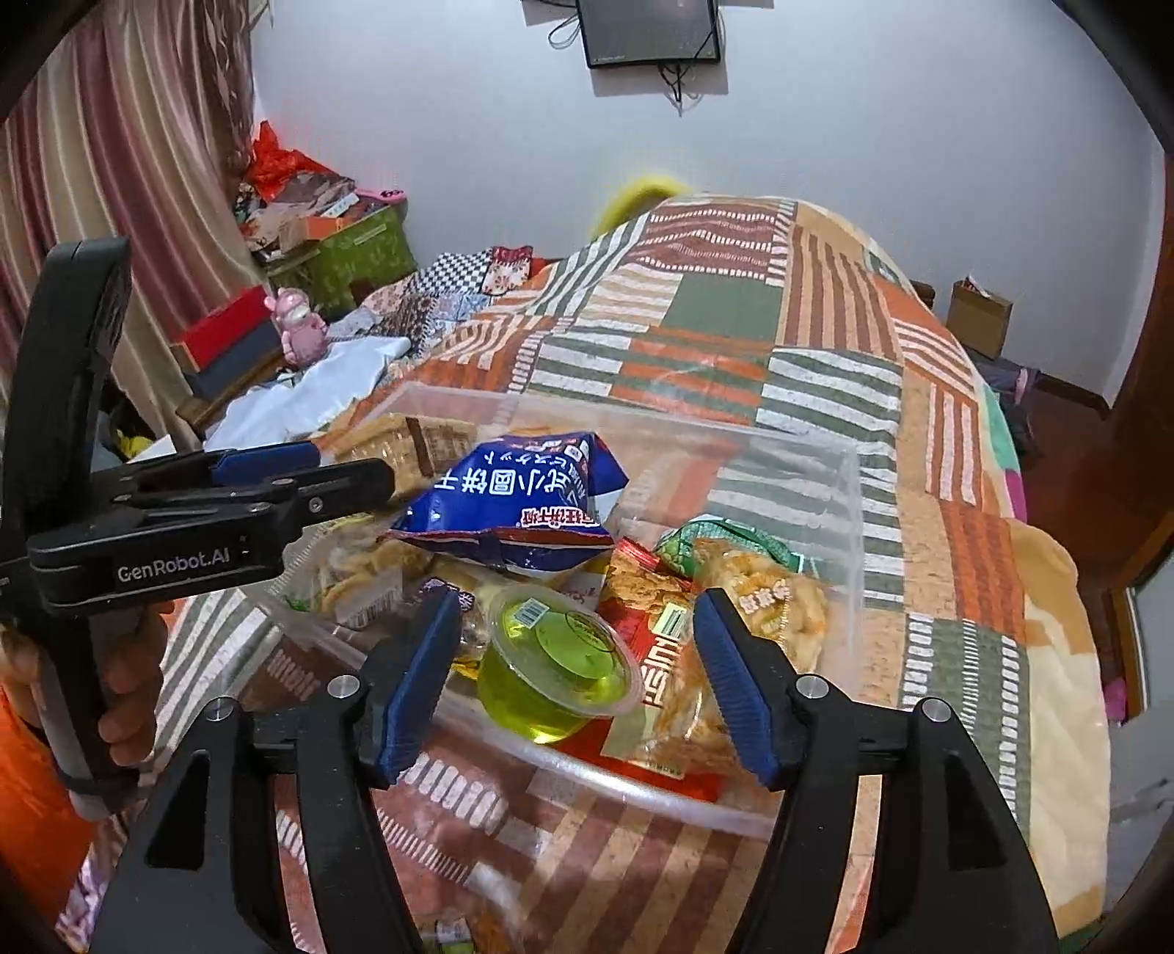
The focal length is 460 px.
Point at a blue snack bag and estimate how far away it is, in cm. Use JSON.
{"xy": [515, 508], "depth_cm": 16.9}
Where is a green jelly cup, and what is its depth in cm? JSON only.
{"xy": [540, 704], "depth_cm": 11.9}
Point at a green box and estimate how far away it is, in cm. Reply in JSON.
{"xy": [340, 269], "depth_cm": 126.0}
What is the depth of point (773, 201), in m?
0.516
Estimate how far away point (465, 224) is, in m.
1.504
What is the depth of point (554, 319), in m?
0.443
